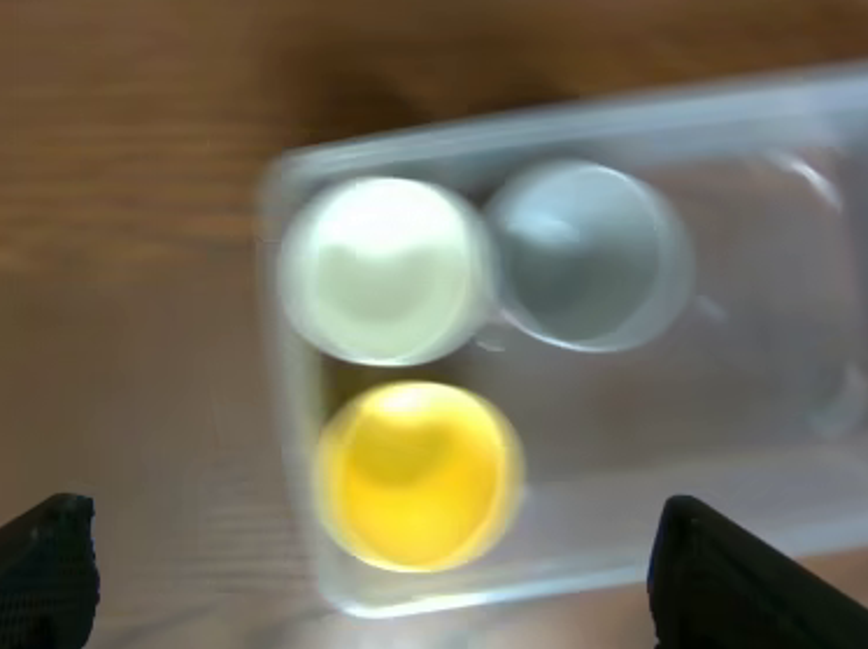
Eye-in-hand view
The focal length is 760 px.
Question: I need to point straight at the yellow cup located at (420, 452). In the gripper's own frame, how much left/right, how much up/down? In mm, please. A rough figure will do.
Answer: 19 millimetres to the right, then 136 millimetres down

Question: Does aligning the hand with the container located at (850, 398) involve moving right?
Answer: Yes

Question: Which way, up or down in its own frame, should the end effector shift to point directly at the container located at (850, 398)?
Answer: Down

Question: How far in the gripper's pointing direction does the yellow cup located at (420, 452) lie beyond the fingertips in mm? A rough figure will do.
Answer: 185 millimetres

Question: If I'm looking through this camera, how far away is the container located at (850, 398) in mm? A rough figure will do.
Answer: 407 millimetres

